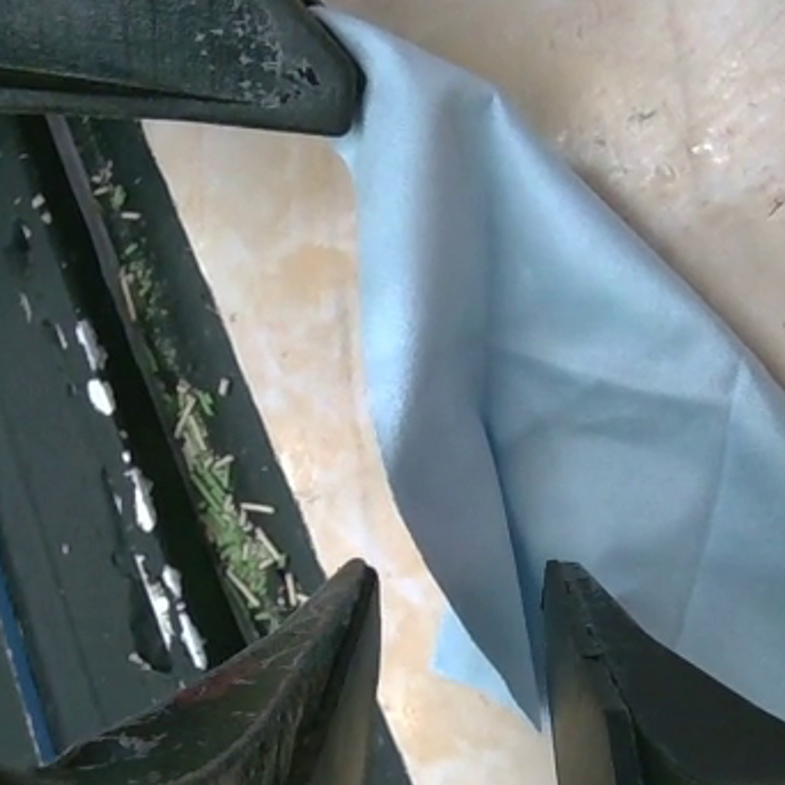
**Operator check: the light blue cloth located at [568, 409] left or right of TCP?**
right

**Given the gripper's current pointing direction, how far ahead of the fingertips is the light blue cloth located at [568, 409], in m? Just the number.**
0.03

